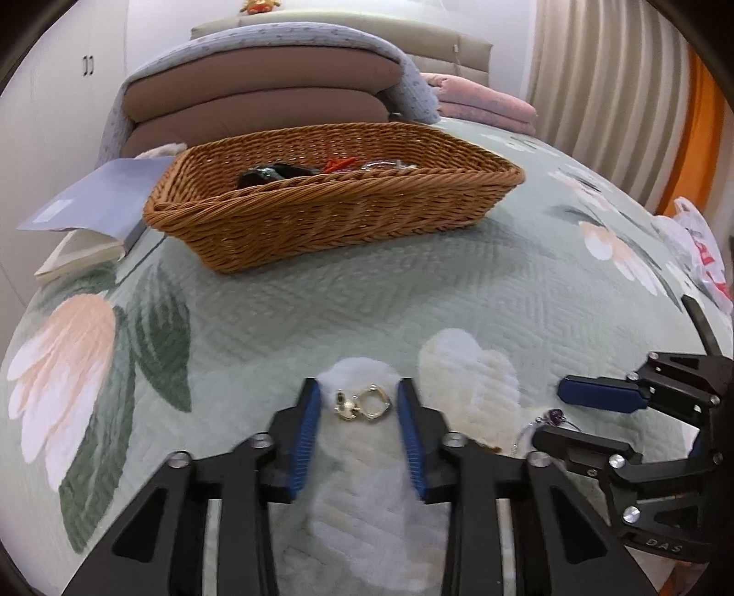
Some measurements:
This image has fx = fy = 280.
From this vantage point, how far off is the small gold earring at x=362, y=405, in mm?
Answer: The small gold earring at x=362, y=405 sits about 121 mm away.
Identify whichever of point x=154, y=411 and the bedspread at x=367, y=298 lies farther from the camera.
Answer: That would be the bedspread at x=367, y=298.
Based on this photo, what's the distance between the bedspread at x=367, y=298 and the small gold earring at x=362, y=405, in mm?
Answer: The distance is about 67 mm.
What's the depth to point x=545, y=113, in mm?
Answer: Its depth is about 1357 mm.
